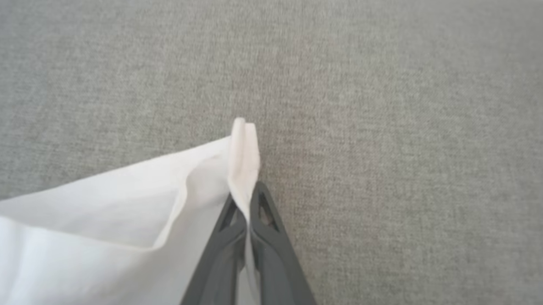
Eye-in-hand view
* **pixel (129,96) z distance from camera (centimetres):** 11.8
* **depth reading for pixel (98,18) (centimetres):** 13.7
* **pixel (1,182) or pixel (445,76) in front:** pixel (1,182)
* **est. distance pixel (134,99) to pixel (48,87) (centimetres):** 4.1
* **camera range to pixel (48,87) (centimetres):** 11.8
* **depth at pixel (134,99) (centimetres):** 11.8
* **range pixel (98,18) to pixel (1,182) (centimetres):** 8.9
